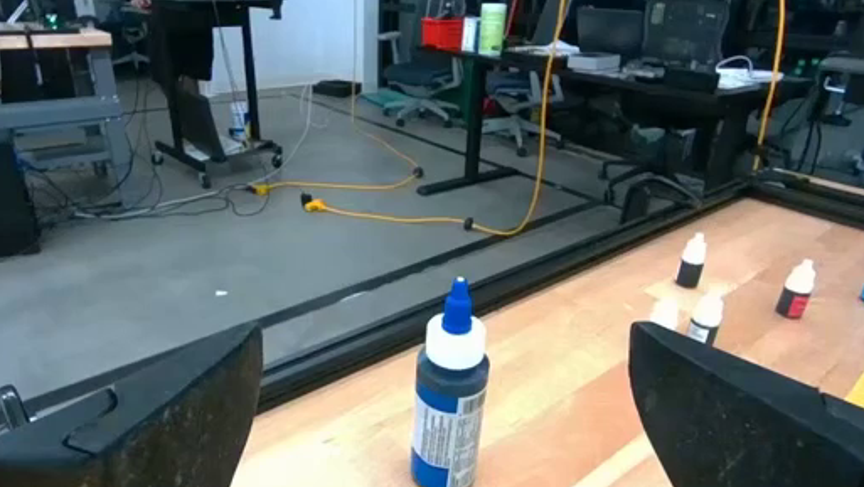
> For the next grasp on the blue-capped bottle @ [452, 361], shift left or shift right?
Right.
> if the hand moves 2 inches straight ahead, does it still fall short of the blue-capped bottle @ [452, 361]
Yes.
